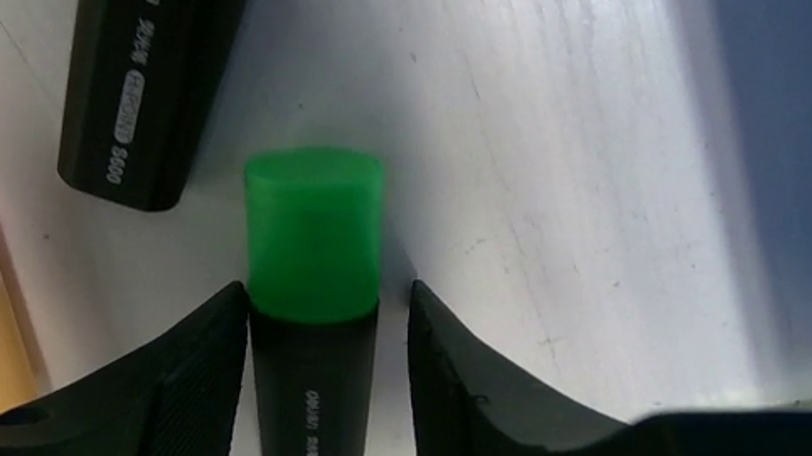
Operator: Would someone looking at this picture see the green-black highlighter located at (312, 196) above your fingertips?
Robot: yes
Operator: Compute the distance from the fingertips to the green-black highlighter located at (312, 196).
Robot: roughly 0.038 m
